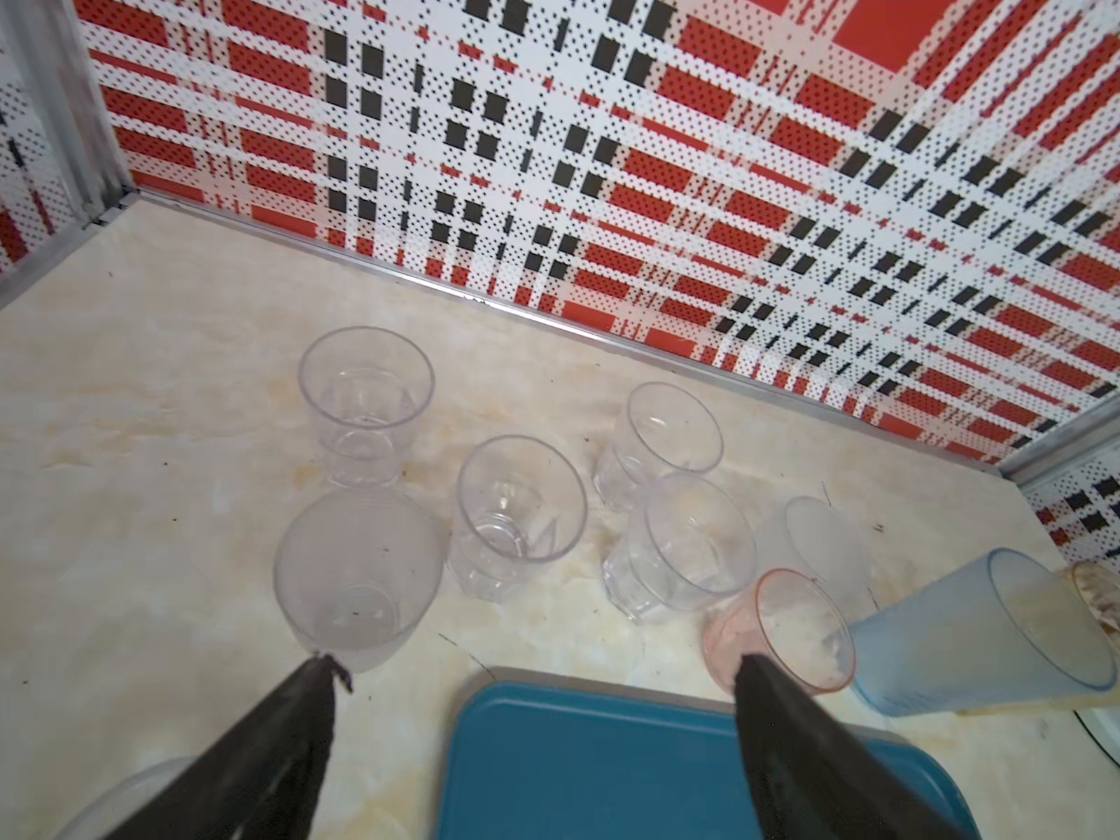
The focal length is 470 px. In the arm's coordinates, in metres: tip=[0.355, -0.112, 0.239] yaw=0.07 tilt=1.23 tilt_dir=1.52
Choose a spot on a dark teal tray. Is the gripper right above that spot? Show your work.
Dark teal tray: at (561, 762)
Going straight down, the gripper lands at: (401, 806)
Offset right in the image ≈ 0.092 m
Offset up in the image ≈ 0.021 m
Image right, in the arm's axes = (cos(yaw), sin(yaw)) = (cos(0.07), sin(0.07)) = (0.998, 0.070)
Image up, in the arm's axes = (-sin(yaw), cos(yaw)) = (-0.070, 0.998)
Move = offset right * image right + offset up * image up = 0.092 * (0.998, 0.070) + 0.021 * (-0.070, 0.998) = (0.090, 0.027) m
Goal = tip + move = (0.355, -0.112) + (0.090, 0.027) = (0.445, -0.085) m
Distance to move = sqrt(0.090^2 + 0.027^2) = 0.094 m
Lined up (within 0.02 m)? 0.094 >= 0.02, so no
